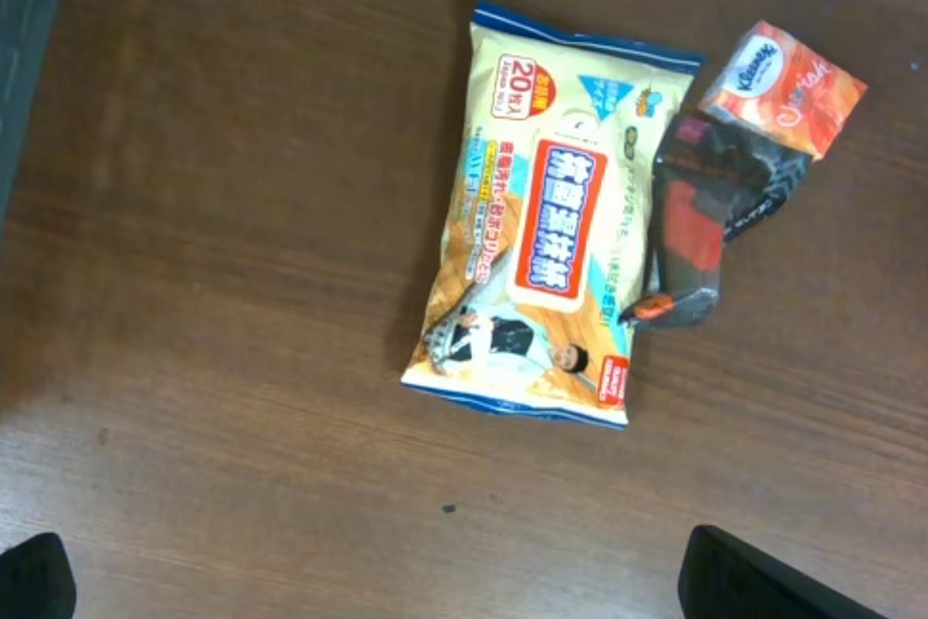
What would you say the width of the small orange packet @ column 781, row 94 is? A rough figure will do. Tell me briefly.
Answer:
7 cm, roughly.
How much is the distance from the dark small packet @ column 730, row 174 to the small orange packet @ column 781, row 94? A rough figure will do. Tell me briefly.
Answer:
Looks like 5 cm.
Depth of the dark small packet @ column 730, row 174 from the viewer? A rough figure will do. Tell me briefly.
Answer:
Its depth is about 36 cm.
